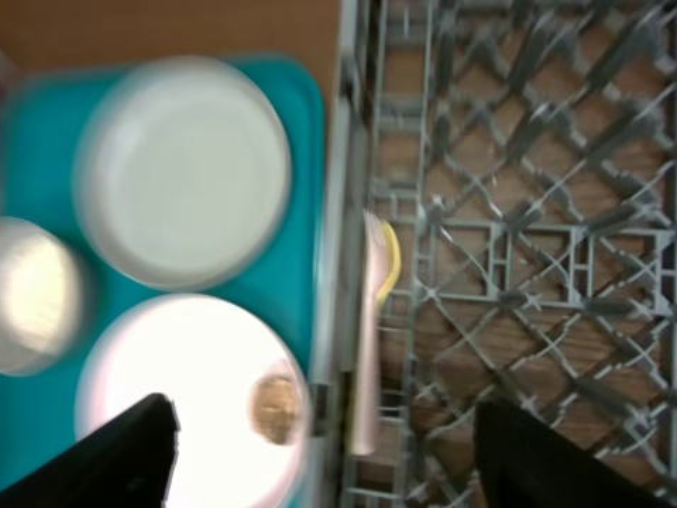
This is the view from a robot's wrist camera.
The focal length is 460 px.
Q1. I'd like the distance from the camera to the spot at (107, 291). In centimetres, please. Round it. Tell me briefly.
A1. The camera depth at the spot at (107, 291) is 40 centimetres.

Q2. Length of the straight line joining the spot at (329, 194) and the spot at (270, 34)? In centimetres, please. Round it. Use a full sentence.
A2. Going straight from the spot at (329, 194) to the spot at (270, 34) covers 21 centimetres.

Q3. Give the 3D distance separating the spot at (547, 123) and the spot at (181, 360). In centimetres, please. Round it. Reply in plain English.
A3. Straight-line distance, the spot at (547, 123) to the spot at (181, 360): 33 centimetres.

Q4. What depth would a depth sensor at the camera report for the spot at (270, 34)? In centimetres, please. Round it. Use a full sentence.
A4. Seen from the camera, the spot at (270, 34) lies at a depth of 40 centimetres.

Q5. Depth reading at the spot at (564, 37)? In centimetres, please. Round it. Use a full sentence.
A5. The distance between the lens and the spot at (564, 37) is 33 centimetres.

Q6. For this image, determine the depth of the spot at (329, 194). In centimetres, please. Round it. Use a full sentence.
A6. From where the picture was taken, the spot at (329, 194) is about 26 centimetres away.

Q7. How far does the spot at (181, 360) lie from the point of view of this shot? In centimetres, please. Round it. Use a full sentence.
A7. The camera sees the spot at (181, 360) at a depth of 37 centimetres.

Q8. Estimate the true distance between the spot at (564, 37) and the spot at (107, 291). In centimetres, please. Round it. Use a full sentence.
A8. The spot at (564, 37) and the spot at (107, 291) are 42 centimetres apart.

